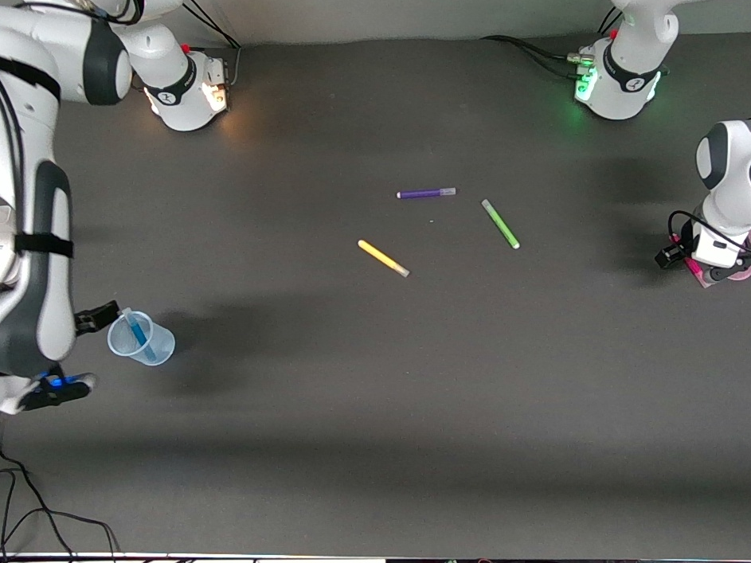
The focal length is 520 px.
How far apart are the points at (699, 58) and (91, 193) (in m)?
1.502
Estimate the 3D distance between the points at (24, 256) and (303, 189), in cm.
67.0
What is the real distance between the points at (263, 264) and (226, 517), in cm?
50.3
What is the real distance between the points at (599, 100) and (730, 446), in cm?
77.4
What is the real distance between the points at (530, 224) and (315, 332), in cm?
52.2
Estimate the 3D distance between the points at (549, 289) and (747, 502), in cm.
51.2
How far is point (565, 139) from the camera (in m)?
1.211
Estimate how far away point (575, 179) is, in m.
1.172
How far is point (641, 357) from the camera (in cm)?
103.0
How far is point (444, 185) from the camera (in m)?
1.187
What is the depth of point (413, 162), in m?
1.204
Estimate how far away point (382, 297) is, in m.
1.100
